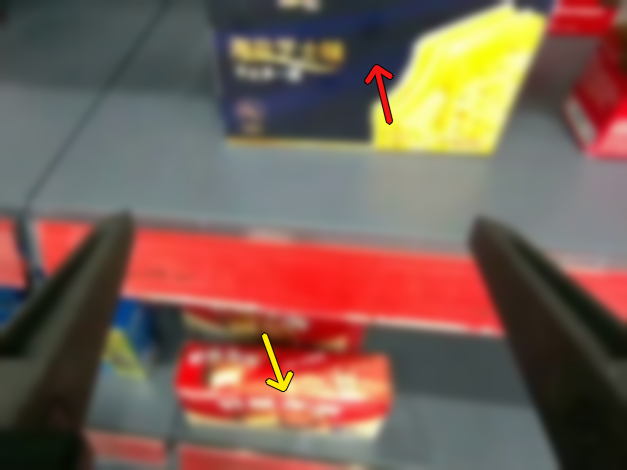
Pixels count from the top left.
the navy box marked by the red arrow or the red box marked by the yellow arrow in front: The navy box
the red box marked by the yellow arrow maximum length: 25cm
